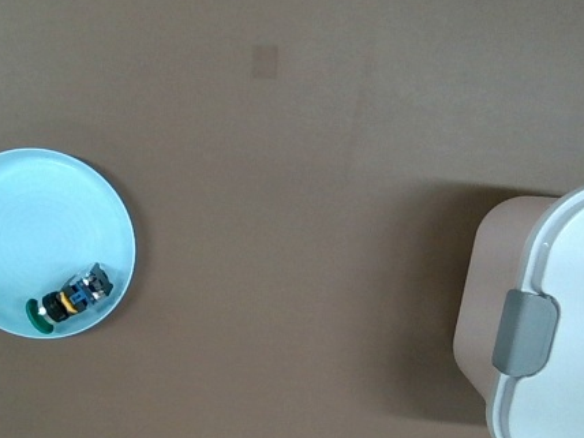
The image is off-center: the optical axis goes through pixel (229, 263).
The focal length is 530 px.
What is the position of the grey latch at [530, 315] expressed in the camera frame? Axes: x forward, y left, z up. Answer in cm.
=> (38.1, -21.8, -3.8)
